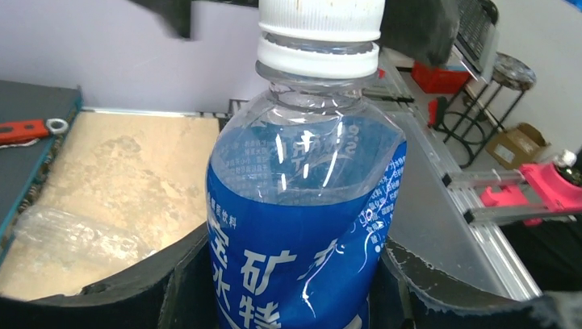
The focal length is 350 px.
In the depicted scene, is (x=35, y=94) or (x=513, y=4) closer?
(x=35, y=94)

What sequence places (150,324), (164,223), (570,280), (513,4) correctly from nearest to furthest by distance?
(150,324)
(164,223)
(570,280)
(513,4)

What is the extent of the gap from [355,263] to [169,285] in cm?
4.6

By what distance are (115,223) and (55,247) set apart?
88mm

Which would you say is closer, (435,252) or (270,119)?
(270,119)

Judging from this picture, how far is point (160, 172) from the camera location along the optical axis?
27.85 inches

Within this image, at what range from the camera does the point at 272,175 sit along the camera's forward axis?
0.273 ft

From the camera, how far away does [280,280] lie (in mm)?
89

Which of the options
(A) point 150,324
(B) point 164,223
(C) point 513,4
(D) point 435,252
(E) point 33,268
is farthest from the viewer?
(C) point 513,4

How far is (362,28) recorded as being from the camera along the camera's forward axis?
0.259ft

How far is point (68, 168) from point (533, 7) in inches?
111.96

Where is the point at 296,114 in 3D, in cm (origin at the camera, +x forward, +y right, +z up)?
(8.7, 0.2, 1.2)

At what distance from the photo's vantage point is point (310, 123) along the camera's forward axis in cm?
8.6

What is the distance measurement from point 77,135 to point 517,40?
9.089 ft

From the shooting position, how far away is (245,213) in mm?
84

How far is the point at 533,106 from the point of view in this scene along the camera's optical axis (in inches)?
90.87

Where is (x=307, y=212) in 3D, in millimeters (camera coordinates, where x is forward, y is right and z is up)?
(81, 4, -11)

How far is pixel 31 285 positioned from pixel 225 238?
0.579 metres

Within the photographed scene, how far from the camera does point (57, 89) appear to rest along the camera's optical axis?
73.8 cm

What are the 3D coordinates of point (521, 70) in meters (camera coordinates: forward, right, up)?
(1.816, 1.269, 0.517)

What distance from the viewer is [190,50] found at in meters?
0.769

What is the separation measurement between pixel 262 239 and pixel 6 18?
821mm

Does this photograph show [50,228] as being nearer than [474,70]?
Yes
